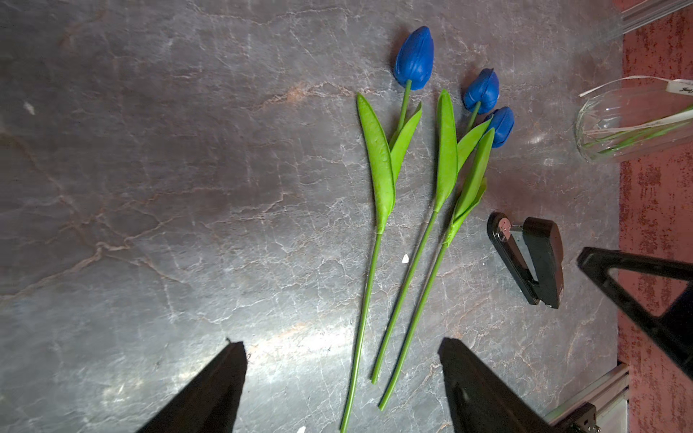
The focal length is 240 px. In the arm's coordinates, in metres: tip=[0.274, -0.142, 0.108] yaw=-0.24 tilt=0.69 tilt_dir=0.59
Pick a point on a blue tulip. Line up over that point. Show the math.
Blue tulip: pixel (415, 57)
Where the gripper would land: (280, 290)
Gap right in the picture ~ 0.107 m
Gap up in the picture ~ 0.177 m
Picture right, in the arm's axes = (cos(yaw), sin(yaw)) = (cos(-0.24), sin(-0.24)) = (0.971, -0.238)
Picture up, in the arm's axes = (-sin(yaw), cos(yaw)) = (0.238, 0.971)
Move = gap right * picture right + gap up * picture up = 0.107 * (0.971, -0.238) + 0.177 * (0.238, 0.971) = (0.146, 0.146) m
Goal = tip + move = (0.274, -0.142) + (0.146, 0.146) = (0.420, 0.004) m
Length of the move = sqrt(0.146**2 + 0.146**2) = 0.206 m
Already lined up (within 0.02 m)? 0.206 >= 0.02, so no
